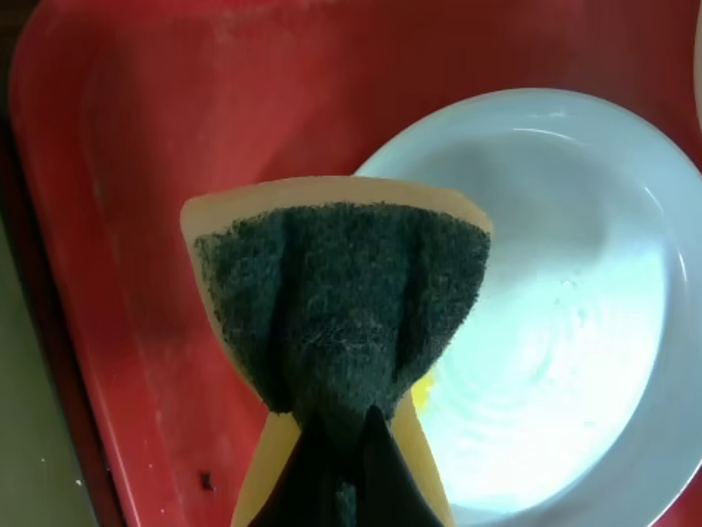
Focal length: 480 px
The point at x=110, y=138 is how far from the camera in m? Roughly 0.155 metres
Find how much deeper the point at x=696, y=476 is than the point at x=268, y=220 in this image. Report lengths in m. Roughly 0.141 metres
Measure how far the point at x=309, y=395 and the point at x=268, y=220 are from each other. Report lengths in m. Roughly 0.032 metres
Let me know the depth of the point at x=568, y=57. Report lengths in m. Roughly 0.187 metres
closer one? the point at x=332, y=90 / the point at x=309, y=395 The point at x=309, y=395
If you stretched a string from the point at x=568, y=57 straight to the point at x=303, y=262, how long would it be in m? Roughly 0.161 metres
